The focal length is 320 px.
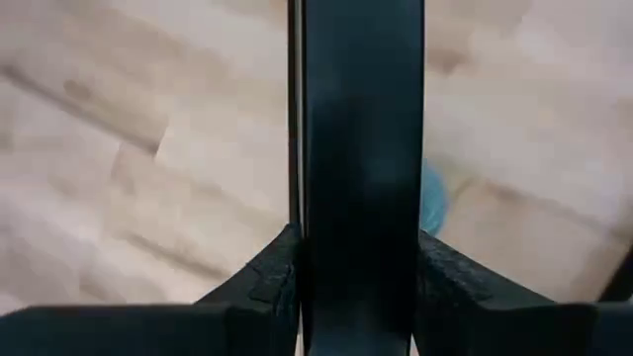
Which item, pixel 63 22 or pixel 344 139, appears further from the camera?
pixel 63 22

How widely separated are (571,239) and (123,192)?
0.321 m

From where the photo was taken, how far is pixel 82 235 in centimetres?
26.0

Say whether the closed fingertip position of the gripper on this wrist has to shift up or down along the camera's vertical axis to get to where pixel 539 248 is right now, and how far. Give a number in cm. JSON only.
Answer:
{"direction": "down", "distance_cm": 2.7}

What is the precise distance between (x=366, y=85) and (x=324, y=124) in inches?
0.50

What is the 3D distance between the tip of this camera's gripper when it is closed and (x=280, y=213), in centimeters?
12.9

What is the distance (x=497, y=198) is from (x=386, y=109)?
171 mm

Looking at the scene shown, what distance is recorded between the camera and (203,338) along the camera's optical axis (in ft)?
0.116

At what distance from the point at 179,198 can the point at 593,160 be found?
0.927 ft

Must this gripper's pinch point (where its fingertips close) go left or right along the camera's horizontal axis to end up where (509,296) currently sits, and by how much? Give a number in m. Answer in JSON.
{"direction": "right", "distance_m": 0.025}

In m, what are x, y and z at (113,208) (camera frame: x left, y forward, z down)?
(0.164, 0.254, 0.023)

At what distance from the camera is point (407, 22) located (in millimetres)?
70

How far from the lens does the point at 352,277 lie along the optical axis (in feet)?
0.258

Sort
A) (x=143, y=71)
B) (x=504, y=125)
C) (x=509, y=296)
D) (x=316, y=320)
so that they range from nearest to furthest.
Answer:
1. (x=509, y=296)
2. (x=316, y=320)
3. (x=504, y=125)
4. (x=143, y=71)

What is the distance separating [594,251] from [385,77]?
0.217 meters

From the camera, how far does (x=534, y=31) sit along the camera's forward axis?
0.651 ft

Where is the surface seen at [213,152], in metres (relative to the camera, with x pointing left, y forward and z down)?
(0.078, 0.237, -0.019)

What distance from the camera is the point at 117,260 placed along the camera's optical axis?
25.7 centimetres

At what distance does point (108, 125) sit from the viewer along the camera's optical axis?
24.9cm

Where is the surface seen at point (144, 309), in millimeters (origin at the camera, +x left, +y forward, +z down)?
(19, 35, 14)

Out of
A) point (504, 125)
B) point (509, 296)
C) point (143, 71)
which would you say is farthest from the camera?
point (143, 71)

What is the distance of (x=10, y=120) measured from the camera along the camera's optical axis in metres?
0.263

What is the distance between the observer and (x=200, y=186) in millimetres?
241

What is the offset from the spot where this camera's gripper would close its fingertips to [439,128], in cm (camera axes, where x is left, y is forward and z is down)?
(-6.9, 10.2, -5.2)

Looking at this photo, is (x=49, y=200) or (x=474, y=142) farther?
(x=49, y=200)

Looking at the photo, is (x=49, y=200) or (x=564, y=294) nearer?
(x=564, y=294)
